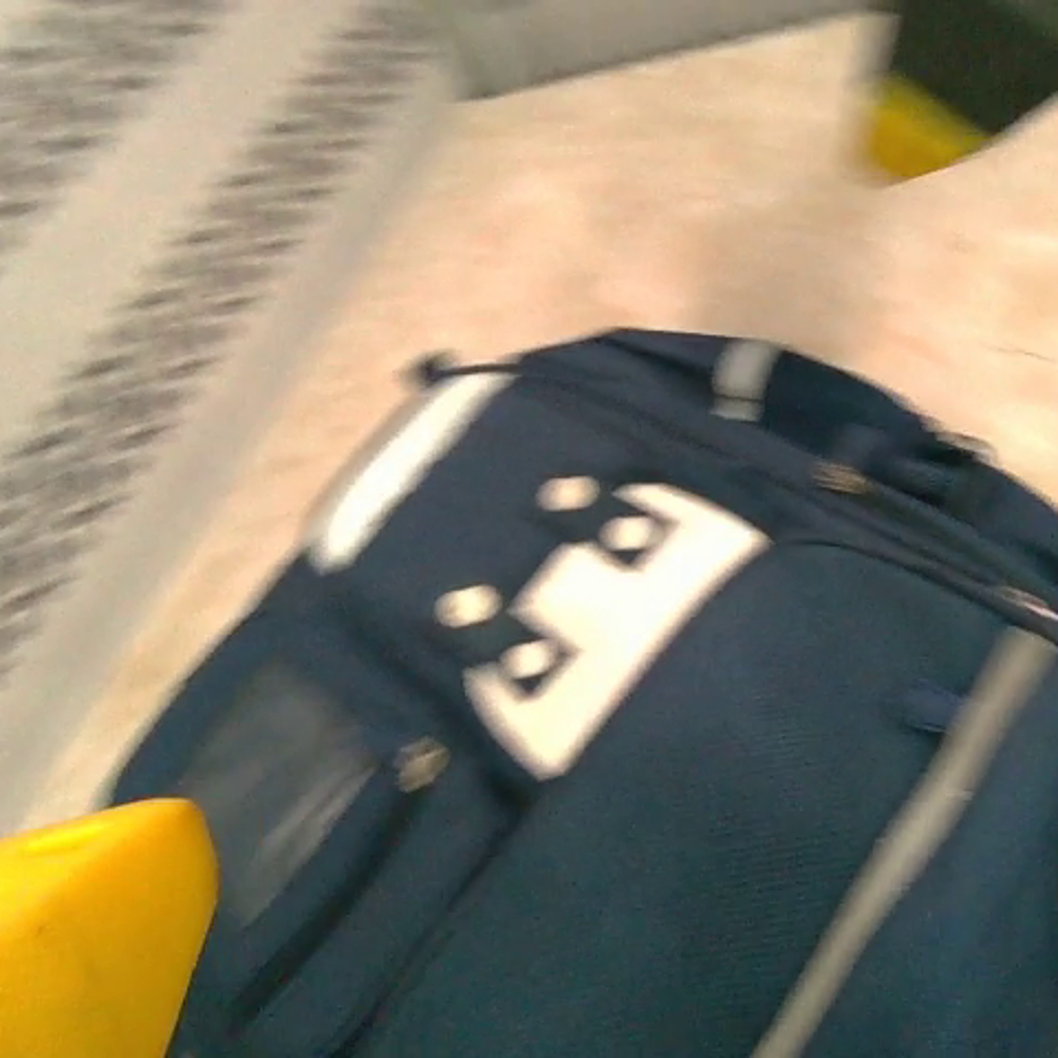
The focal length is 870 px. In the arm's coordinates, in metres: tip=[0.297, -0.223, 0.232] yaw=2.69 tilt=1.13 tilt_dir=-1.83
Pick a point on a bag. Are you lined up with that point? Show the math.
Bag: at (673, 710)
Where the gripper would land, going straight down: (911, 1056)
Error right in the picture ≈ -0.049 m
Error up in the picture ≈ 0.090 m
Picture right, in the arm's axes = (cos(yaw), sin(yaw)) = (cos(2.69), sin(2.69)) = (-0.900, 0.436)
Picture up, in the arm's axes = (-sin(yaw), cos(yaw)) = (-0.436, -0.900)
Move = error right · picture right + error up · picture up = -0.049 · (-0.900, 0.436) + 0.090 · (-0.436, -0.900) = (0.005, -0.102) m
Target = tip + move = (0.297, -0.223) + (0.005, -0.102) = (0.302, -0.325) m
Distance to move = √(0.005² + (-0.102)²) = 0.102 m
Lined up (within 0.02 m)? 0.102 ≥ 0.02, so no
